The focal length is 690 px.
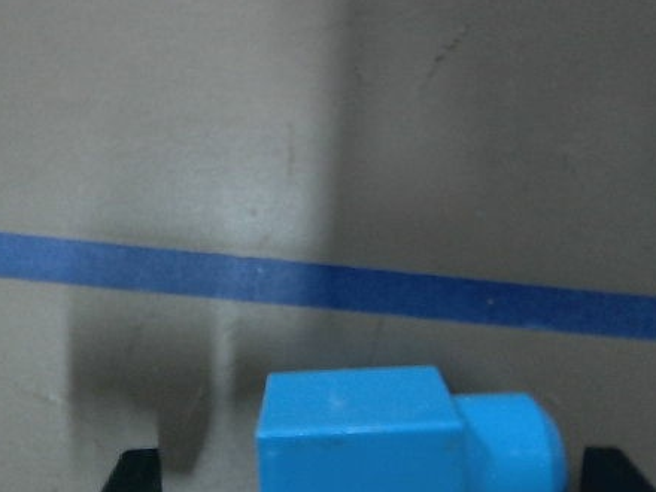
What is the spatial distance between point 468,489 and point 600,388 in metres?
0.046

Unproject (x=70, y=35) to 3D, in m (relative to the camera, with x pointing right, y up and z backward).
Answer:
(-0.054, 0.045, -0.144)

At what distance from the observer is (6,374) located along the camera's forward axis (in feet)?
0.512

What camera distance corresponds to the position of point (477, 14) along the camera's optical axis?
0.142m

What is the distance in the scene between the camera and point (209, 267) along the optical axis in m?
0.152

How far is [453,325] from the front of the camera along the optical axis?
0.154m

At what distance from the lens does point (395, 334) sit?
15.4cm

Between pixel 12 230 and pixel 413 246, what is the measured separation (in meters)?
0.088

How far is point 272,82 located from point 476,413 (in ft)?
0.259

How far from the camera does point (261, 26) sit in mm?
143

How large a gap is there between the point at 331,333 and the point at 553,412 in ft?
0.173

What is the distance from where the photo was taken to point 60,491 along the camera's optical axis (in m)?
0.161

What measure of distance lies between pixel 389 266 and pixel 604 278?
0.047m

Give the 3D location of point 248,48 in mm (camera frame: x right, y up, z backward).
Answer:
(-17, 42, -144)

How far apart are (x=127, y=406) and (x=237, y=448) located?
0.027 meters

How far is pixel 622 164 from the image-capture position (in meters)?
0.147

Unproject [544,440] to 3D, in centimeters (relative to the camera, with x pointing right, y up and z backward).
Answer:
(4.1, -3.7, -13.3)

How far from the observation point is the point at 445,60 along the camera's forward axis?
14.4 cm
